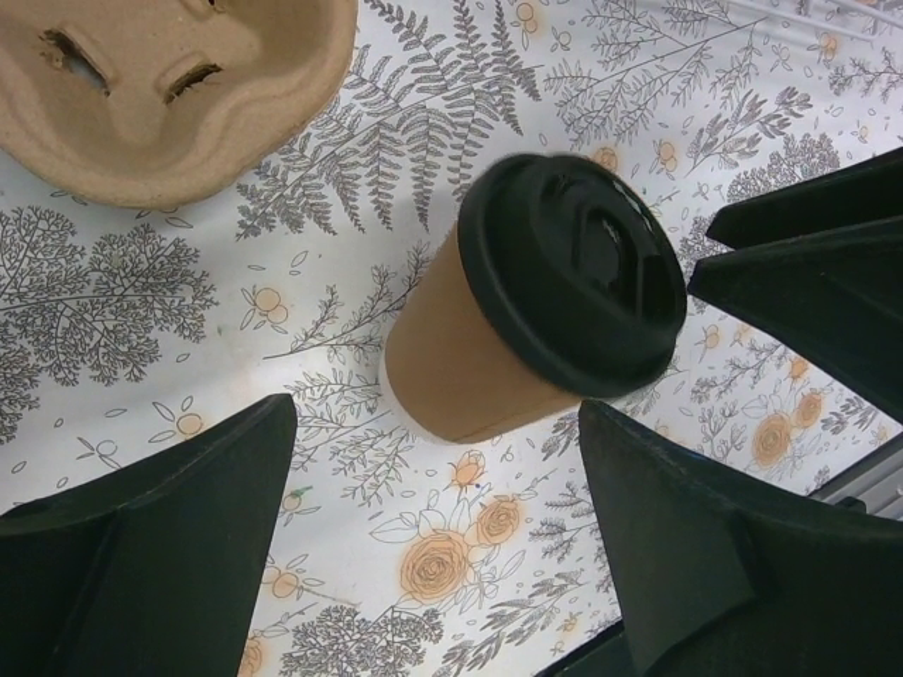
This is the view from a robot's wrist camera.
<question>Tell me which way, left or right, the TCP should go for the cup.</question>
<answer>right</answer>
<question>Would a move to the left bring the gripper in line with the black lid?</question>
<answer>no</answer>
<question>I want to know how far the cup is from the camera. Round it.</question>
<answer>16cm</answer>
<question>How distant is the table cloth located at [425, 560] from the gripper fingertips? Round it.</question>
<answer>17cm</answer>
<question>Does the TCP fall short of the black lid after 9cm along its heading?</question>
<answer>no</answer>
